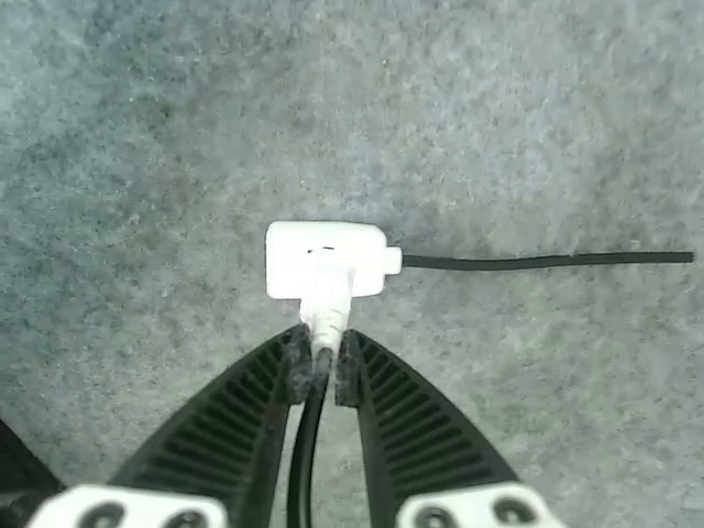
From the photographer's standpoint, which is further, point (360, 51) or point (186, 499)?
point (360, 51)

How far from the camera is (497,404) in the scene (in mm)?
252

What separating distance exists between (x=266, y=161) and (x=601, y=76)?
0.463 ft

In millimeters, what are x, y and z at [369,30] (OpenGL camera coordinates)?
(2, 91, -193)

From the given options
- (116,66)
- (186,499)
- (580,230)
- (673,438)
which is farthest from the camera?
(673,438)

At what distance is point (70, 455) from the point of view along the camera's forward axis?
25.3 centimetres

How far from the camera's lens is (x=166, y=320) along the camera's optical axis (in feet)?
0.751

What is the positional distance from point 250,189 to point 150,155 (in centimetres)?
4.2

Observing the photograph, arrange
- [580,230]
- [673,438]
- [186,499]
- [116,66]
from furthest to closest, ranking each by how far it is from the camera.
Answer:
[673,438] → [580,230] → [116,66] → [186,499]

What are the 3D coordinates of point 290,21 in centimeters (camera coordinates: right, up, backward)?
(-2.8, 9.3, -19.1)

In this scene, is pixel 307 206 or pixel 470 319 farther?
pixel 470 319

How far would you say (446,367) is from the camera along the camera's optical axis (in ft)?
0.798

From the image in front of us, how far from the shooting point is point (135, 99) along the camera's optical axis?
19.7 centimetres

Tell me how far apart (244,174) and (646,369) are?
215mm

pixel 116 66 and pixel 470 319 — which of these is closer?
pixel 116 66

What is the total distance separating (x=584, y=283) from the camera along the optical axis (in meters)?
0.232

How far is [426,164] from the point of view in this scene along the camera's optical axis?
0.691 feet

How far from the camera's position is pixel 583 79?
20.3 cm

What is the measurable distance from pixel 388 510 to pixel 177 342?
17.9 centimetres

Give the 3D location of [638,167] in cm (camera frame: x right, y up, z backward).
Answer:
(11.9, 4.2, -21.5)

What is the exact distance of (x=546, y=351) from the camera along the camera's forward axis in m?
0.242

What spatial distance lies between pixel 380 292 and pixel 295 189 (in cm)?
5.7

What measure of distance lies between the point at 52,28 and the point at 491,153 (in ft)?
0.586
